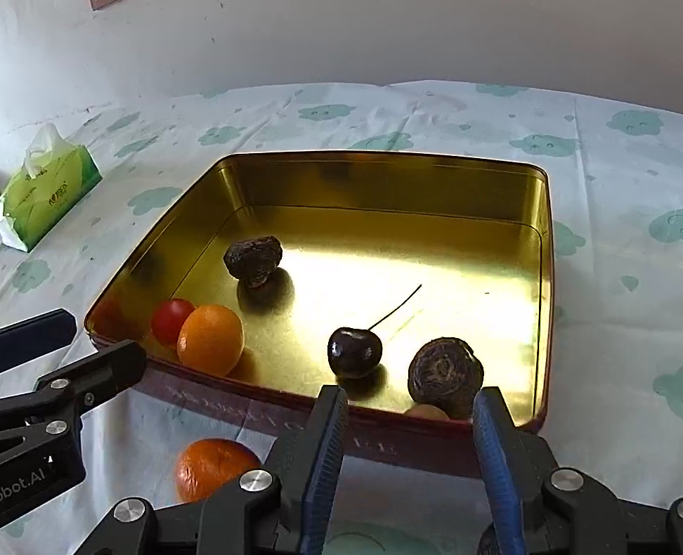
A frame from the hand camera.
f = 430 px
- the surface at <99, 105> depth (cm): 93
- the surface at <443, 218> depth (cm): 29
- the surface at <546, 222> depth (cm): 20
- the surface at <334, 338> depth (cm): 21
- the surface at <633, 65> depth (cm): 44
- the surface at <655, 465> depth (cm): 14
